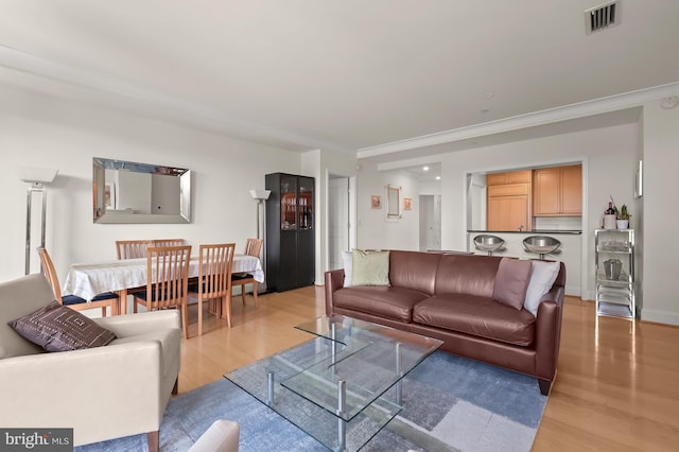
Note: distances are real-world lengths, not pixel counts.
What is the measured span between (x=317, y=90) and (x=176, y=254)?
228cm

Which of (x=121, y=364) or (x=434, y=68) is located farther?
(x=434, y=68)

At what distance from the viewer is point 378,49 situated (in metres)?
2.62

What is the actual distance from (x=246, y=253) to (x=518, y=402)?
3.87m

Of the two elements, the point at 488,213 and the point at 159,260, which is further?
the point at 488,213

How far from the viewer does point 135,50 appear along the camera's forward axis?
2.62 m

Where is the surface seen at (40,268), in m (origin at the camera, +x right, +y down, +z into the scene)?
(-3.21, 0.46, 3.31)

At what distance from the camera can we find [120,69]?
2.94m

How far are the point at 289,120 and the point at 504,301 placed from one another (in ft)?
11.4

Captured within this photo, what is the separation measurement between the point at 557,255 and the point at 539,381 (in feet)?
12.0

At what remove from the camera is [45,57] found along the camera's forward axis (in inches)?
108

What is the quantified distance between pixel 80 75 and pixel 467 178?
5.60 metres

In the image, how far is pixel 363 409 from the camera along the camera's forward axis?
1461mm

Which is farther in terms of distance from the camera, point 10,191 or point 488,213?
point 488,213

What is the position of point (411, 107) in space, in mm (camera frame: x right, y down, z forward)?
(913, -1508, 3928)

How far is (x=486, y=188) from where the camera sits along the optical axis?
6.99 meters

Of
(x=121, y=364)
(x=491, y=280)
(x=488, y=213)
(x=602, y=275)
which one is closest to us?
(x=121, y=364)

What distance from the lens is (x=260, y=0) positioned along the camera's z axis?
205 cm

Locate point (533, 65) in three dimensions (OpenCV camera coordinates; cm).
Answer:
(180, -149, 286)

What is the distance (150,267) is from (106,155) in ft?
5.93

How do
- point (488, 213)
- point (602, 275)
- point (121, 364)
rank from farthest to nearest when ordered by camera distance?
point (488, 213), point (602, 275), point (121, 364)

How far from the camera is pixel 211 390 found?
6.95 ft

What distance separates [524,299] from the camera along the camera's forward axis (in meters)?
2.42
